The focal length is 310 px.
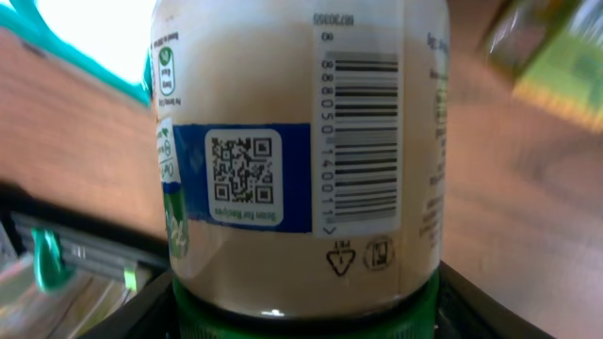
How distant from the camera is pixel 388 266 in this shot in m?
0.07

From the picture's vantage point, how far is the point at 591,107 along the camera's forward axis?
0.361ft

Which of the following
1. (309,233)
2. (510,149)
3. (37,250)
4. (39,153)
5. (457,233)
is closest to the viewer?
(309,233)

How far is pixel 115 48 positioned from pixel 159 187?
114 millimetres

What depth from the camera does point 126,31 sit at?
0.17m

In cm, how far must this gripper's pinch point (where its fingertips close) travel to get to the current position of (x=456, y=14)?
14.6

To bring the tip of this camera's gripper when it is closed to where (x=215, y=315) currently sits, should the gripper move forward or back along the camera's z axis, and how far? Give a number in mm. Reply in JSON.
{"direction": "back", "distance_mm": 28}

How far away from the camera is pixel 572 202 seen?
18.9 cm

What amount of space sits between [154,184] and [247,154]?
21.9 centimetres

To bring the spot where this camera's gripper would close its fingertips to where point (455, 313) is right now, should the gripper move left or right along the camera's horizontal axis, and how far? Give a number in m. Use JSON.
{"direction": "right", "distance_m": 0.044}

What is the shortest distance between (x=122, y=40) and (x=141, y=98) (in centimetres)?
3.9

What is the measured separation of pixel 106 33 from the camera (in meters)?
0.17

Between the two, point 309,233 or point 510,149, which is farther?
point 510,149

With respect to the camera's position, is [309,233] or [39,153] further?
[39,153]

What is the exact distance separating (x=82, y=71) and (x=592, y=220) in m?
0.35

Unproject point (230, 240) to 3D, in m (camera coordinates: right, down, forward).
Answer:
(-0.014, 0.015, 0.062)

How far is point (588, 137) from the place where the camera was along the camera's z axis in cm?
16.7

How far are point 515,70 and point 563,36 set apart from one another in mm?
16

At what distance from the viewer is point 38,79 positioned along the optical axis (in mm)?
216

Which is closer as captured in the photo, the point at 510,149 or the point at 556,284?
the point at 510,149

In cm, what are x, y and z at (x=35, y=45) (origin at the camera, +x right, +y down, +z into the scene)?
(-16.7, -7.8, 19.2)

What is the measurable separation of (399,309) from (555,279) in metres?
0.23

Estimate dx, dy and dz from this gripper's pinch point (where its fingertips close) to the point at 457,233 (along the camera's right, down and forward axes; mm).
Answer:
(114, 12, 123)

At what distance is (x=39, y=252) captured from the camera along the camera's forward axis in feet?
0.93

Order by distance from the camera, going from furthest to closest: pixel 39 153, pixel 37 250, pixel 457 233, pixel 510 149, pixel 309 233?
1. pixel 37 250
2. pixel 39 153
3. pixel 457 233
4. pixel 510 149
5. pixel 309 233

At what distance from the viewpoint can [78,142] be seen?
241mm

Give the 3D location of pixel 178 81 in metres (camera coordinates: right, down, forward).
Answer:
(-0.025, -0.018, 0.062)
